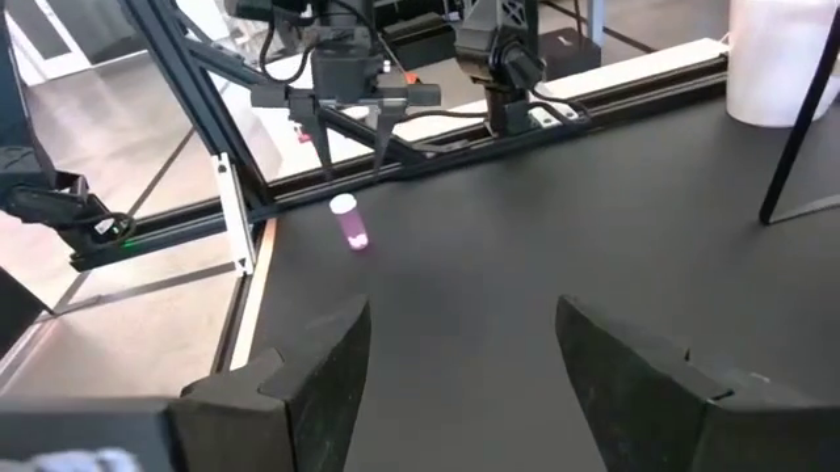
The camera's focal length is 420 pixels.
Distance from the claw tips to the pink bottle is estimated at 0.36 m.
